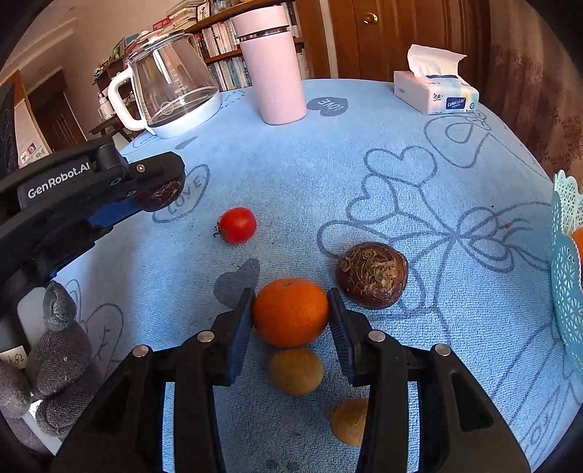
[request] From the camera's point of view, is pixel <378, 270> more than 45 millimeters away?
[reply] Yes
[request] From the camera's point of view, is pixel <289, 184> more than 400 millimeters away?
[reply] No
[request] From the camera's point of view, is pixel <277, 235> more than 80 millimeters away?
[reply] Yes
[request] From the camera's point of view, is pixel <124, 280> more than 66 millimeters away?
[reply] Yes
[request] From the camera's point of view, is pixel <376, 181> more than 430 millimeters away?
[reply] No
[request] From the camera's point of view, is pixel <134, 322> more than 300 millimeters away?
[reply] No
